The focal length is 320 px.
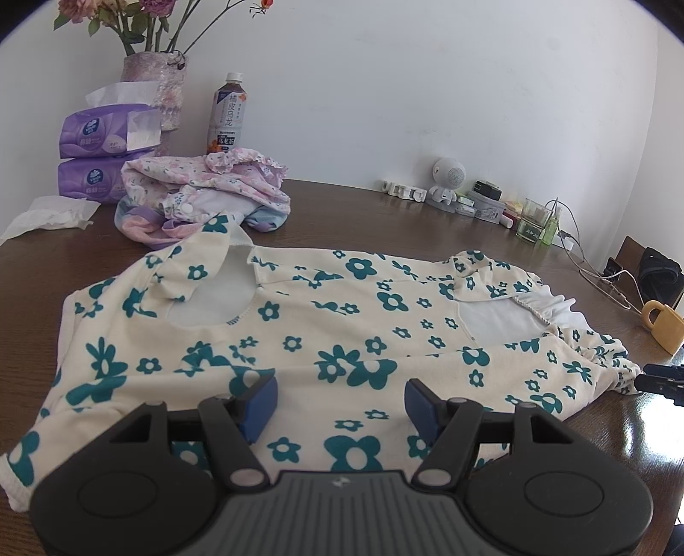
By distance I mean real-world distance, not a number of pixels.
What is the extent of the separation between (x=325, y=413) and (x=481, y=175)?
864 millimetres

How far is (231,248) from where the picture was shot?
0.793 feet

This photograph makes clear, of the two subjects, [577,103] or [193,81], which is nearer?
[193,81]

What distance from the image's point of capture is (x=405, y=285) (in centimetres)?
29.9

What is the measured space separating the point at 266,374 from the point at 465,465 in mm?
103

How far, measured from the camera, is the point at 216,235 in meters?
0.23

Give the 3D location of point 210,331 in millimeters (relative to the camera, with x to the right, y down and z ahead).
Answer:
(-83, 14, 189)

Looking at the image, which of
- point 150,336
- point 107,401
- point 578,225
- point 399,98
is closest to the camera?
point 107,401

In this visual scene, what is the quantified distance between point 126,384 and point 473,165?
0.90 meters

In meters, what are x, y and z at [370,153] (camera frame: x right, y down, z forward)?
(0.065, -0.358, 0.667)

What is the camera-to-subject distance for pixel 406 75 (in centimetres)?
57.0

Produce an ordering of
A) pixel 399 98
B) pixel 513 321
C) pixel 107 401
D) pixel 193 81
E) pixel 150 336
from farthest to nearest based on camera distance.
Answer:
pixel 399 98 > pixel 193 81 > pixel 513 321 > pixel 150 336 > pixel 107 401

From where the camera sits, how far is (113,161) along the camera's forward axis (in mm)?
306

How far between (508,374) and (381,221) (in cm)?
34.9

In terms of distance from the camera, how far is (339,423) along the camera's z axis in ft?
0.49

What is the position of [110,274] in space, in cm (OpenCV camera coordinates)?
(-20.1, -3.0, 22.2)

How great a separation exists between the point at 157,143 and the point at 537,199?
1.09 metres

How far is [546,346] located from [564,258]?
27.07 inches

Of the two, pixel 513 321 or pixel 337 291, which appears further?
pixel 513 321

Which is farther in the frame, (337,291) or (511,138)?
(511,138)

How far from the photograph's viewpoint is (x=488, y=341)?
10.37 inches

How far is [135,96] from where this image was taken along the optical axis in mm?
298

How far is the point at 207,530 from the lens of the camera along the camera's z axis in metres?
0.04
